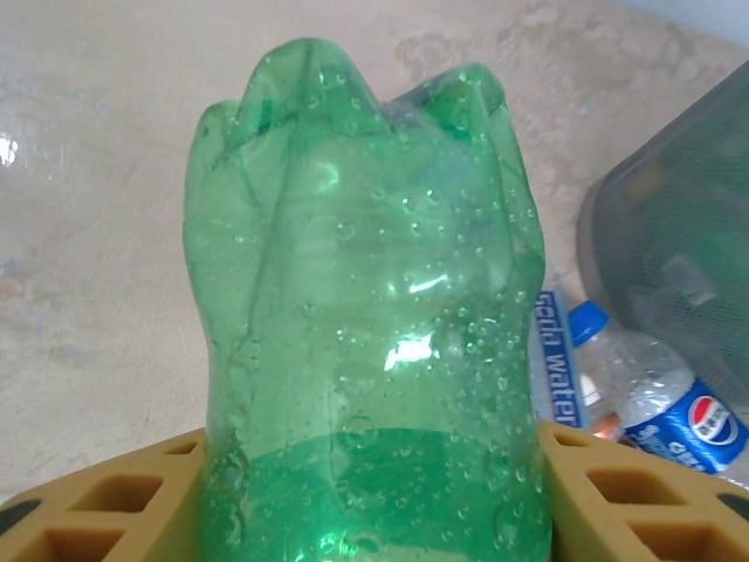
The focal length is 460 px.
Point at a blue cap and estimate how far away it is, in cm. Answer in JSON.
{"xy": [589, 319], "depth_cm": 28.8}
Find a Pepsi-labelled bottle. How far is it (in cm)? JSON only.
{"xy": [672, 415], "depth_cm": 25.9}
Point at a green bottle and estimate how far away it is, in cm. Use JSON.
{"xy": [365, 245], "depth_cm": 7.1}
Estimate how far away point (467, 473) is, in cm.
6.6
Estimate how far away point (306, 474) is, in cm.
6.2
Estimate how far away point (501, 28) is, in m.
0.409
